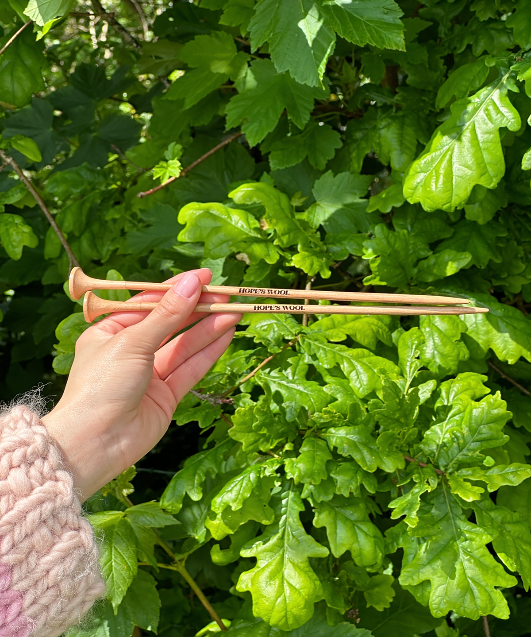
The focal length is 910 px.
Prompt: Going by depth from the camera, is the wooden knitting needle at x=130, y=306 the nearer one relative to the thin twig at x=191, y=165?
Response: Yes.

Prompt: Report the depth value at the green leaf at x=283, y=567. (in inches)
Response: About 23.8in from the camera.

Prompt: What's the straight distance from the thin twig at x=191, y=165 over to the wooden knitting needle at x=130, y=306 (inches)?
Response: It comes to 8.7in.

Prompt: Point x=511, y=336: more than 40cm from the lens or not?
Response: Yes.

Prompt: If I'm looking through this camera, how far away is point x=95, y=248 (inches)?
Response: The depth is 33.3in.

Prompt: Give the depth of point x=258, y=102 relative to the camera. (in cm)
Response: 70.4cm or so.

